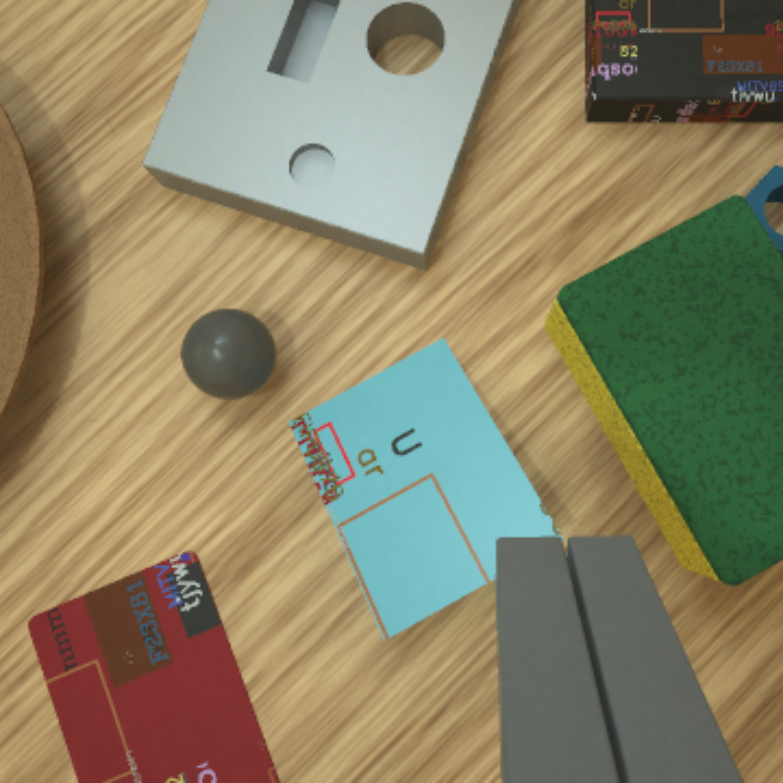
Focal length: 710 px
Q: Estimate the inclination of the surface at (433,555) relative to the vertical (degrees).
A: 71 degrees.
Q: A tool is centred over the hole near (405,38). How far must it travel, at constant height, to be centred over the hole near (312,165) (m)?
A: 0.049m.
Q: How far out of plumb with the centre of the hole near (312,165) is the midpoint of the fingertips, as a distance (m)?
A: 0.122m.
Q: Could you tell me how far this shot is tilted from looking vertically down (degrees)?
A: 10 degrees.
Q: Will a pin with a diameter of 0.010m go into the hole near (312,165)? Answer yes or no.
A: Yes.
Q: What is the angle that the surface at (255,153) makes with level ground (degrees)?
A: 0 degrees.
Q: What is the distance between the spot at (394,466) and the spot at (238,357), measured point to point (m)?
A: 0.054m.
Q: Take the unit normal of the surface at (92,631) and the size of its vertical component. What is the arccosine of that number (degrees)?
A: 0 degrees.
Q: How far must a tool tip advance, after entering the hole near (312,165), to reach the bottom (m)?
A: 0.004m.
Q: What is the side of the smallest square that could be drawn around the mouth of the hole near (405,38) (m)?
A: 0.024m.
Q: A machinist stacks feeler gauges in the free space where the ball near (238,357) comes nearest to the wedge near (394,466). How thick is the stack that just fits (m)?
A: 0.014m.
